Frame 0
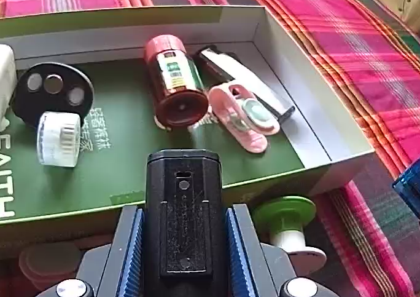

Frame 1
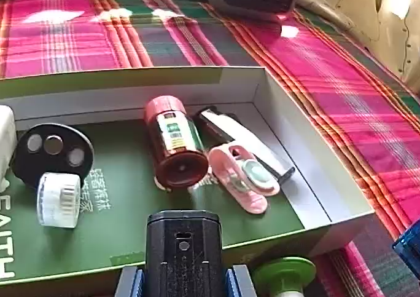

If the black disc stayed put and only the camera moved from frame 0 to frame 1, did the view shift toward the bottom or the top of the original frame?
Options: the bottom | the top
the top
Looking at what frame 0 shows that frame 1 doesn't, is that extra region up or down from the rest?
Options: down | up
down
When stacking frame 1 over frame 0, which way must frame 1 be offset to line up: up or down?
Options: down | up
up
